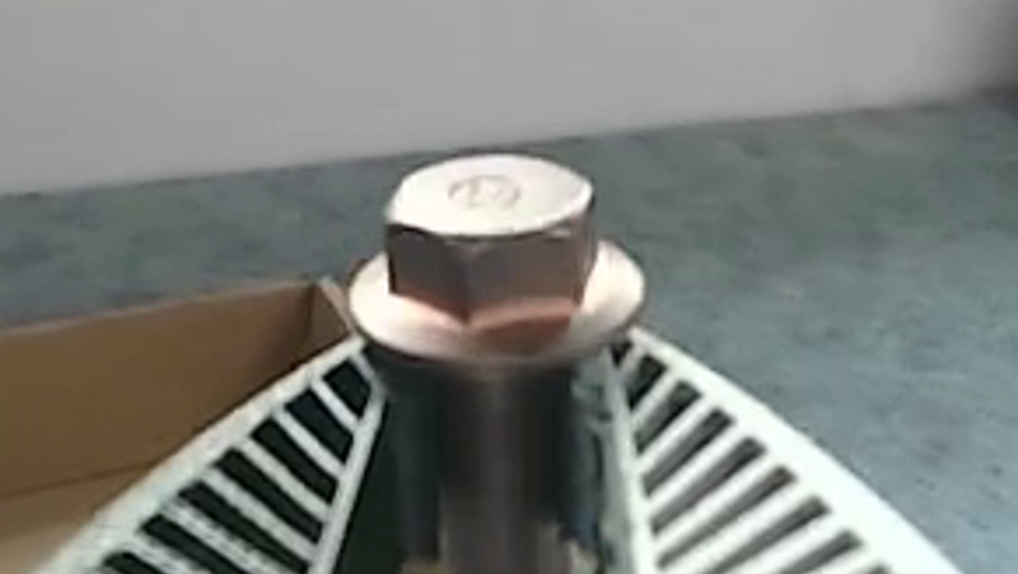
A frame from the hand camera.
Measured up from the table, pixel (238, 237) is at 0.0 cm.
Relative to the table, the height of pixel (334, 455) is 20.1 cm.
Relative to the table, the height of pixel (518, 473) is 20.0 cm.
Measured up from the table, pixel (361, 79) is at 3.1 cm.
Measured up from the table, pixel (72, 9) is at 6.5 cm.
